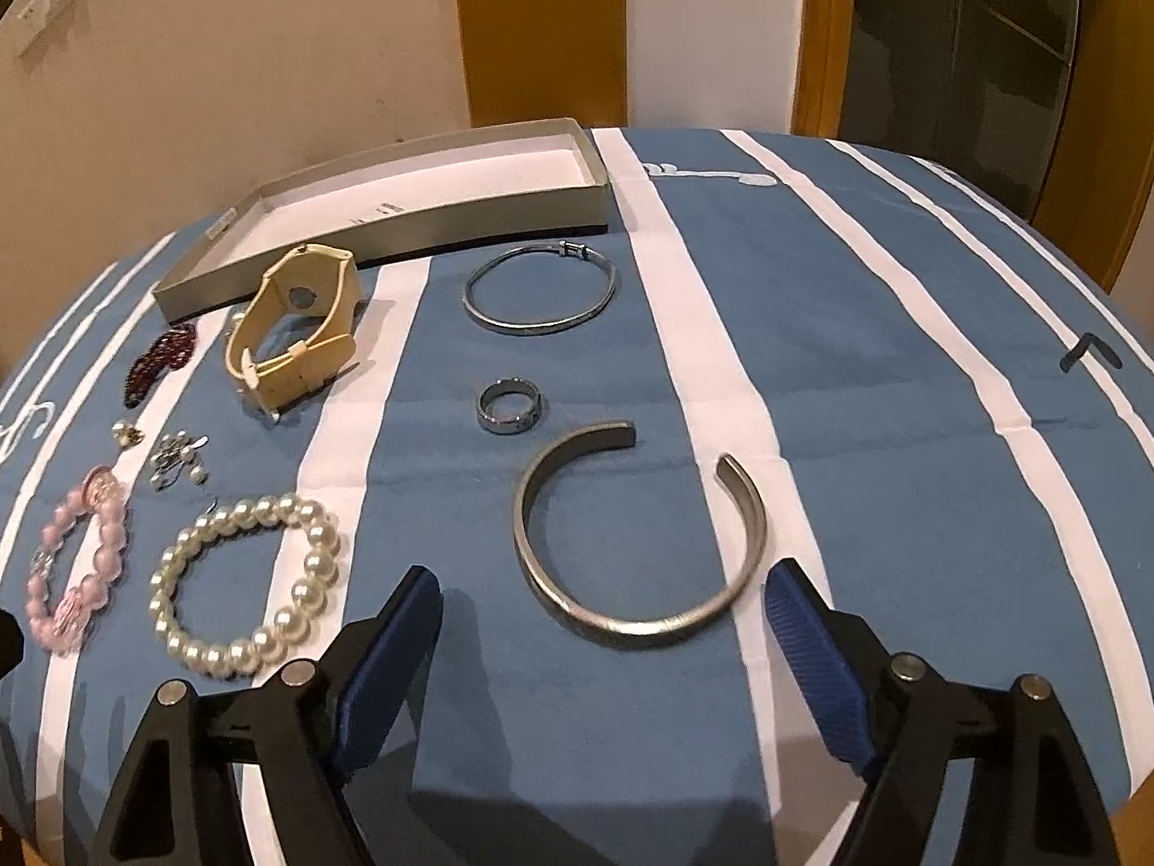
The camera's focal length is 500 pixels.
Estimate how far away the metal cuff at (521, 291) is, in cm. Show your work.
True size ≈ 7.0 cm
Edge pixels: (463, 299), (615, 279)
Size in pixels = √((615 - 463)² + (299 - 279)²) = 153 px
Depth = focal length × true size / size in pixels = 500 × 7.0 / 153 = 22.9 cm
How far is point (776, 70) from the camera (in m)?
0.41
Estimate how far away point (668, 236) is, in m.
0.25
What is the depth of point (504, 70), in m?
0.39
